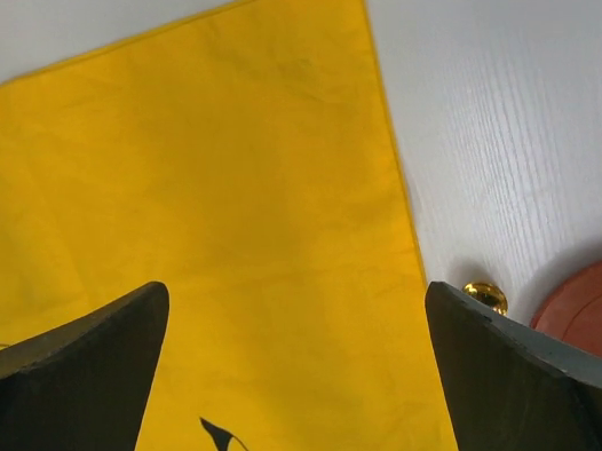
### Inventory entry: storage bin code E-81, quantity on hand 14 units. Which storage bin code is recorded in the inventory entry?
The recorded storage bin code is E-81.

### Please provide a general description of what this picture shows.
The picture shows a yellow cloth spread on a pale grey surface, with a small shiny gold-coloured object and part of a reddish-brown round object at the right, and two dark gripper fingers in the foreground.

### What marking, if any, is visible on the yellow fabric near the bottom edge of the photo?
A small dark, pointed shape with a thin curved line beside it is visible on the yellow fabric.

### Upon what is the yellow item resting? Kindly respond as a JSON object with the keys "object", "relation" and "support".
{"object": "yellow cloth", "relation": "on", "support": "pale grey surface"}

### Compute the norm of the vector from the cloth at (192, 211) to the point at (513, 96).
23.6 centimetres

